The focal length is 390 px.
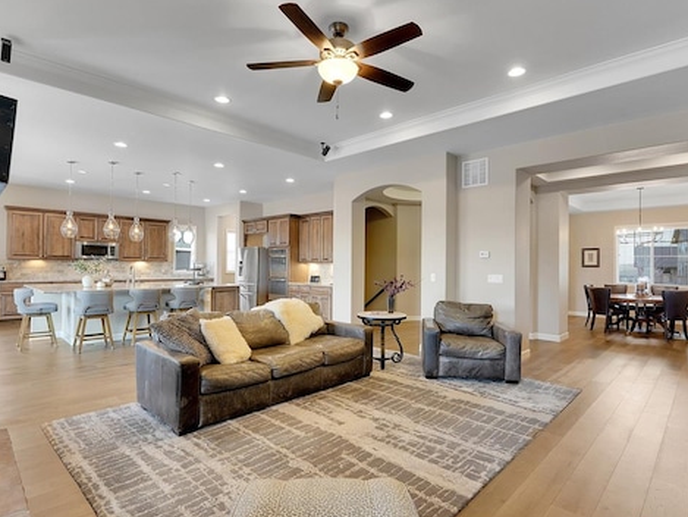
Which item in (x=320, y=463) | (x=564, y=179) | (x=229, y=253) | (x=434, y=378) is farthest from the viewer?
(x=229, y=253)

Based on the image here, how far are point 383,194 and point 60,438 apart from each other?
674 cm

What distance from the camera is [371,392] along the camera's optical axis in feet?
12.8

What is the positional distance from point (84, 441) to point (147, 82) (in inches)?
131

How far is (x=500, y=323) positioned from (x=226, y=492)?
4.16 meters

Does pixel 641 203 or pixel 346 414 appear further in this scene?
pixel 641 203

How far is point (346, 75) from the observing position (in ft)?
9.34

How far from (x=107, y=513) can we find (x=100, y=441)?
3.21 ft

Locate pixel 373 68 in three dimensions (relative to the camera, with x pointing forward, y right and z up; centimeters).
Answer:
(288, 22, 141)

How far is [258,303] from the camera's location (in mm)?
9418

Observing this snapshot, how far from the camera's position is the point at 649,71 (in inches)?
131

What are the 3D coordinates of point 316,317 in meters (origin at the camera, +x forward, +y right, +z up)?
(4.56, -0.32, -0.69)

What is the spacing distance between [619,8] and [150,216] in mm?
10597

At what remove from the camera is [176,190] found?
8.87m

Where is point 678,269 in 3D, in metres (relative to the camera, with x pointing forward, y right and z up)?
(8.85, 7.73, -0.25)

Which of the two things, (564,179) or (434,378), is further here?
(564,179)

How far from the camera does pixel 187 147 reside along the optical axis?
5.58 metres

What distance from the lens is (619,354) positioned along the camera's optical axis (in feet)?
18.4

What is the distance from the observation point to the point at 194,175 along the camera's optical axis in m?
7.43

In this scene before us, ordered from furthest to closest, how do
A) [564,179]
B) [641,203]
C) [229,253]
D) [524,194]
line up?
[229,253], [641,203], [564,179], [524,194]

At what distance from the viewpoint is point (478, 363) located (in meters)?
4.25

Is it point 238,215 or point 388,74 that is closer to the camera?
point 388,74

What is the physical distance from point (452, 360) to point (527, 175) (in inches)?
116
